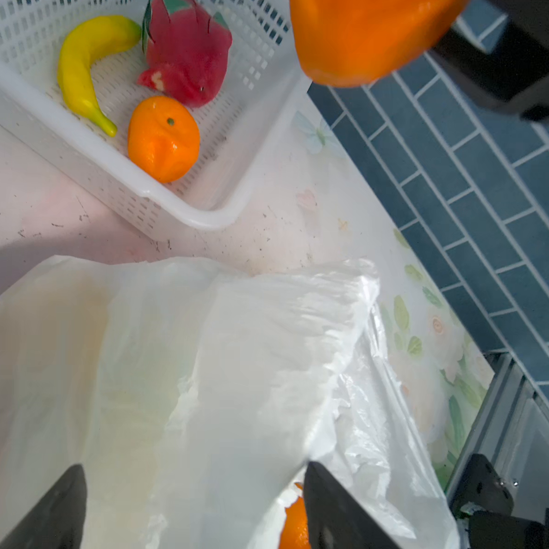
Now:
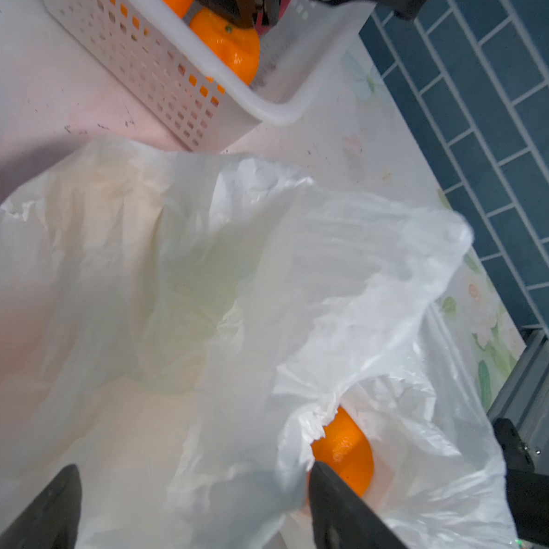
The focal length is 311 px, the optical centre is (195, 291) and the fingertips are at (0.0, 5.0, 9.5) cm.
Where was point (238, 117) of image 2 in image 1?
[180, 219]
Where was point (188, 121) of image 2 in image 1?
[137, 215]
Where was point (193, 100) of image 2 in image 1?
[138, 204]
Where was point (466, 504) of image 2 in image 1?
out of view
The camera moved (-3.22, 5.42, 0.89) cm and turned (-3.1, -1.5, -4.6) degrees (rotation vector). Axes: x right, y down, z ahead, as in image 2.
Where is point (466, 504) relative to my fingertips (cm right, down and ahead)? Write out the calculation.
Match in image 1: out of view, so can't triangulate
Depth by eye ≈ 18.3 cm
Right of the camera ≈ 16.1 cm
Down from the camera ≈ 11.7 cm
From the fingertips = (right, down, depth) - fingertips = (16.1, 11.7, 18.3) - (0.0, 5.0, 9.5) = (16.1, 6.7, 8.8) cm
Would closing now pinch that exact spot? no
